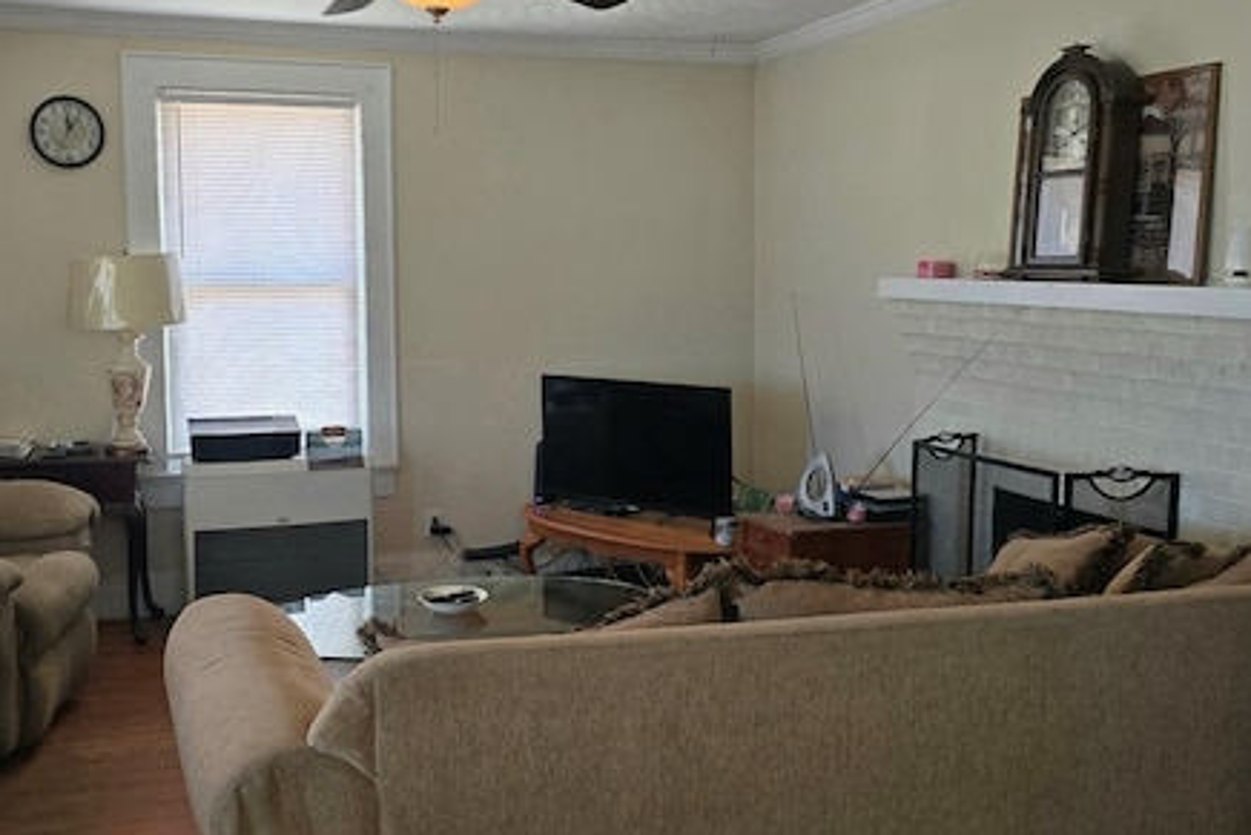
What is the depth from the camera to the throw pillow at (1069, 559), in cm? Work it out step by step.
Edge pixels: (986, 571), (1125, 555)
Actual size across the line of sight ≈ 25.0 cm
Apparent size = √((1125 − 986)² + (571 − 555)²) = 140 px
Focal length ≈ 1210 px
Depth = focal length × actual size / apparent size = 1210 × 25.0 / 140 = 216.1 cm
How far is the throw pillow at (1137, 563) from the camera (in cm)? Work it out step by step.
Edge pixels: (1157, 539), (1106, 595)
Actual size across the line of sight ≈ 13.0 cm
Apparent size = √((1157 − 1106)² + (595 − 539)²) = 76 px
Depth = focal length × actual size / apparent size = 1210 × 13.0 / 76 = 207.0 cm
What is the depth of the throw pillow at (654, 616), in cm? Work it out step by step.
Edge pixels: (599, 628), (723, 616)
Actual size across the line of sight ≈ 19.9 cm
Apparent size = √((723 − 599)² + (628 − 616)²) = 125 px
Depth = focal length × actual size / apparent size = 1210 × 19.9 / 125 = 192.6 cm
